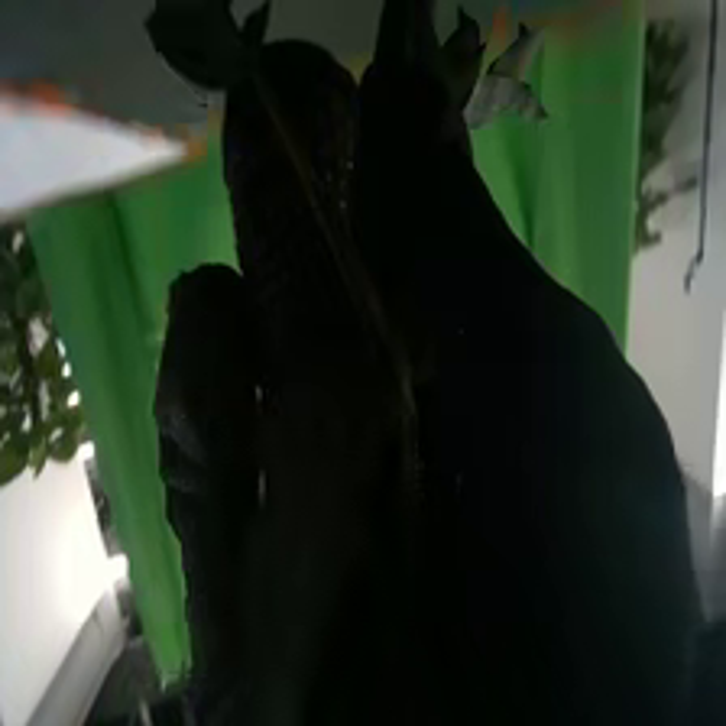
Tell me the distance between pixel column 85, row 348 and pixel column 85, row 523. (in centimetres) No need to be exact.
Roughly 255 centimetres in a straight line.
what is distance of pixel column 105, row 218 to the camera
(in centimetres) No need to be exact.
About 110 centimetres.
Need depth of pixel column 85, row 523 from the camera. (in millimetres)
3039 millimetres, roughly.
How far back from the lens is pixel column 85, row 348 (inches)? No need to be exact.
44 inches from the camera.
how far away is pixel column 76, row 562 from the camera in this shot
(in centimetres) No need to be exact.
292 centimetres or so.
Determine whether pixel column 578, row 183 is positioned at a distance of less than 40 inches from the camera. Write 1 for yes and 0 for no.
0
